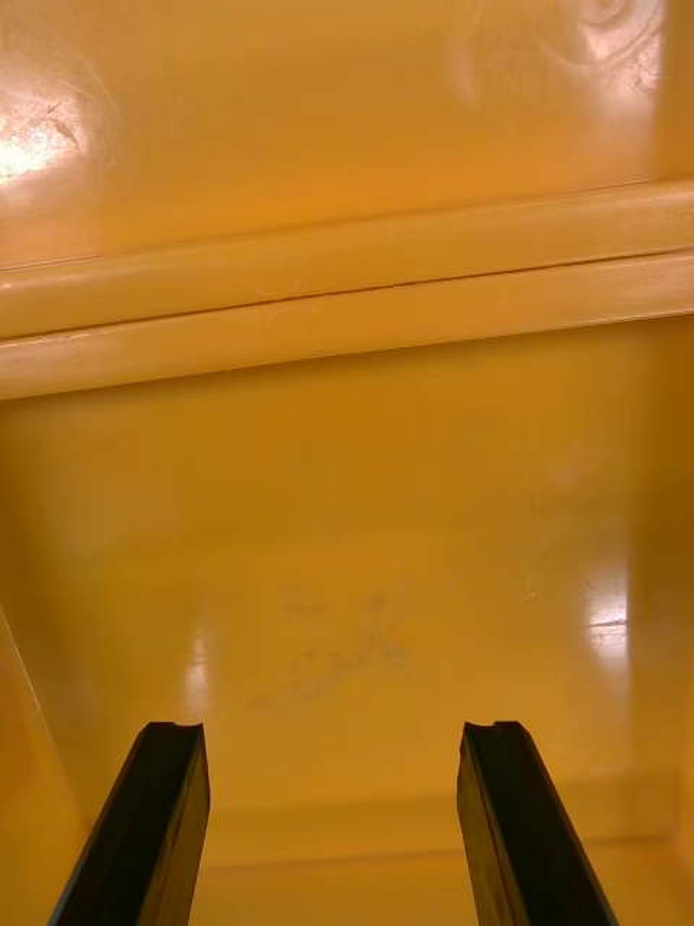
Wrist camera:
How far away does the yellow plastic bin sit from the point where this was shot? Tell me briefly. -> 14.5 centimeters from the camera.
